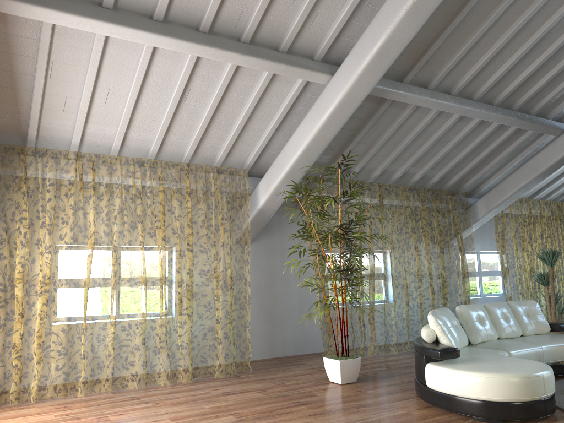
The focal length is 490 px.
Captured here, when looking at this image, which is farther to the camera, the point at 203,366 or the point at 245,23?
the point at 203,366

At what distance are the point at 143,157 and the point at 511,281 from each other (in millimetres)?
12047

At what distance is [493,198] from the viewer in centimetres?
835

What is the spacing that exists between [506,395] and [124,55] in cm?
438

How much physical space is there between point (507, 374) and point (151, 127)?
424 centimetres

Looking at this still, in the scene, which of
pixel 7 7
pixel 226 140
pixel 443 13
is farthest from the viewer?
pixel 226 140

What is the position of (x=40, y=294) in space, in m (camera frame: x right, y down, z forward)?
(-8.89, 3.05, 17.99)

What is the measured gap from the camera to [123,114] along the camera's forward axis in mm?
5132

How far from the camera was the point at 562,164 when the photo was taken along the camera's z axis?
761 centimetres

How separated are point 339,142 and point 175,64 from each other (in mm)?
2617

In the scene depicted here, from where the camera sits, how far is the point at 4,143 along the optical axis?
16.8 feet

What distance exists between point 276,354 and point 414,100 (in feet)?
13.3

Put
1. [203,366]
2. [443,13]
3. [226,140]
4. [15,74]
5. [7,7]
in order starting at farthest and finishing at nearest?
[203,366] → [226,140] → [443,13] → [15,74] → [7,7]

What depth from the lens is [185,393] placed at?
198 inches

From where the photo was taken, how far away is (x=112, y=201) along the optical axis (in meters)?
12.4

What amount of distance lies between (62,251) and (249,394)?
8917 millimetres

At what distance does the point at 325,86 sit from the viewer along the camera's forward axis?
5634 mm

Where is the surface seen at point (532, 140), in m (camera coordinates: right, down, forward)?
(4.06, -1.15, 7.91)

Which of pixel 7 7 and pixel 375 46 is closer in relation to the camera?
pixel 7 7

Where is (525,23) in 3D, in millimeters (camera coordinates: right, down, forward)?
(2795, -2157, 5601)

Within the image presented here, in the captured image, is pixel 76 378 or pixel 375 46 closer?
pixel 375 46

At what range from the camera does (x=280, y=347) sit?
7.25m

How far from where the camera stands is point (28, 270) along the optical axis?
12173 millimetres
